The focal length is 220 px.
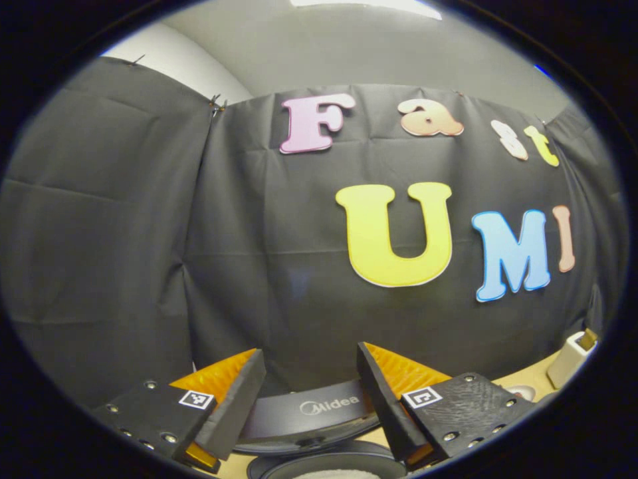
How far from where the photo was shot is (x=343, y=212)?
59.8 cm

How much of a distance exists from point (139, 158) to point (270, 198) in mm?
515

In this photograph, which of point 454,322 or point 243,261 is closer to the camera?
point 454,322

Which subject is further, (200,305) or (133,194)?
(200,305)

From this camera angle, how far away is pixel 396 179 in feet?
1.915

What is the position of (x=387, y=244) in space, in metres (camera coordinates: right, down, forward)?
(0.181, 0.015, 0.543)

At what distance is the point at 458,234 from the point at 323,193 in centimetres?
42.1

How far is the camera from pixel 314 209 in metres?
0.621

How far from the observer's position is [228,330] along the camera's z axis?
0.603m

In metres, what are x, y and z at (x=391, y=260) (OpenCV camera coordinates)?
(0.191, 0.062, 0.531)

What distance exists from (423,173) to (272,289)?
1.993 ft

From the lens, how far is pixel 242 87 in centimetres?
228.8

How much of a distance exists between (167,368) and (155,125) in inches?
39.57

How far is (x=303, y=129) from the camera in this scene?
707mm

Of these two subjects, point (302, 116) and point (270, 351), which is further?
point (302, 116)

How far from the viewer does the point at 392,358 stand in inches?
4.83

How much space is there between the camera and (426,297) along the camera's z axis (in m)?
0.493
